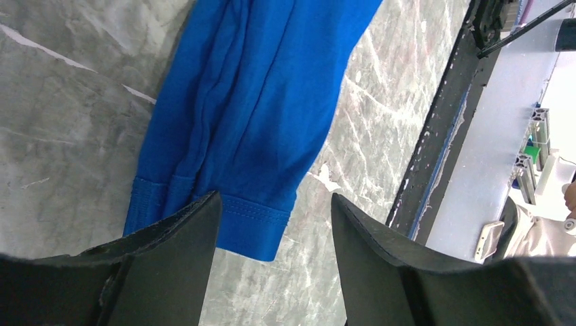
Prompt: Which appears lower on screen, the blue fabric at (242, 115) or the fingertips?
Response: The fingertips

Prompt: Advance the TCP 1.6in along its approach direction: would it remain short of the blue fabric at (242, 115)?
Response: No

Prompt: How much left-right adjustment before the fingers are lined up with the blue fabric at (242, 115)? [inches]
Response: 0.6in to the left

